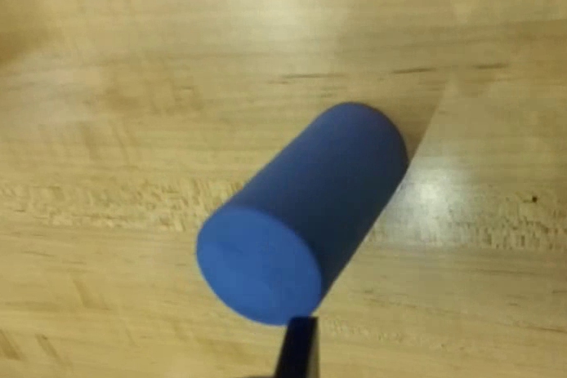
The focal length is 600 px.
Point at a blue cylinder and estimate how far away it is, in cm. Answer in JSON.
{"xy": [280, 238], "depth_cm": 14.5}
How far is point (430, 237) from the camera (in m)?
0.221
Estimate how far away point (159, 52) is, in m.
0.218
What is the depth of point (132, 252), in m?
0.284
